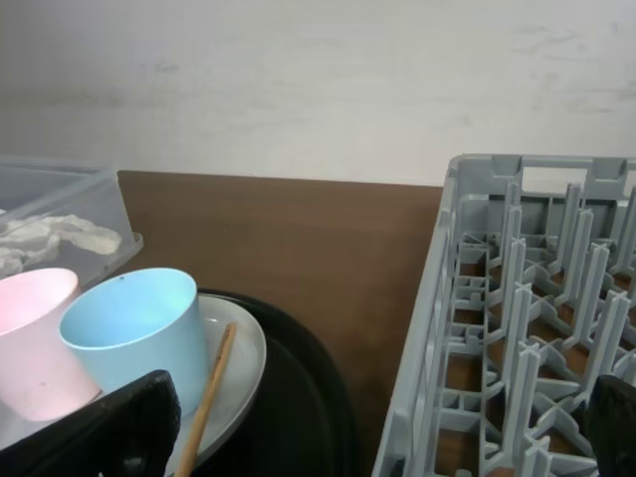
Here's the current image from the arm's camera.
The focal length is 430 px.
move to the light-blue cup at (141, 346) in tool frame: 129 mm left, then 77 mm down, then 111 mm forward
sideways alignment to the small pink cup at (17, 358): 211 mm left
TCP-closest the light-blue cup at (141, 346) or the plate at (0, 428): The light-blue cup
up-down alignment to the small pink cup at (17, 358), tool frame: 96 mm down
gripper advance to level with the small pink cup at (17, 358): 122 mm
